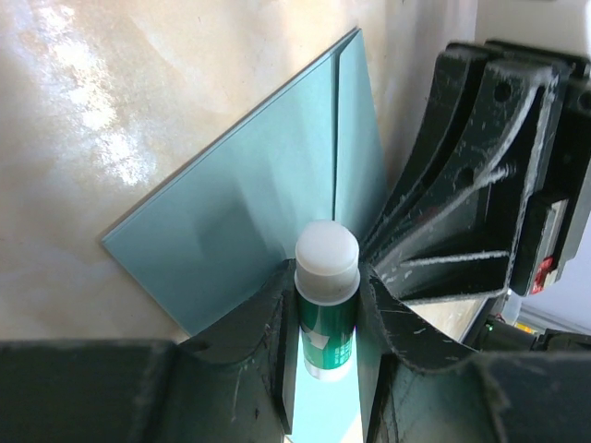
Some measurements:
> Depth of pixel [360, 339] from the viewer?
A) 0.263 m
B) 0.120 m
B)
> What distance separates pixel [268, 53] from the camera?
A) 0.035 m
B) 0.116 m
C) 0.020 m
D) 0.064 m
B)
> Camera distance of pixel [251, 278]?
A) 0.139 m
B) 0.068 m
A)
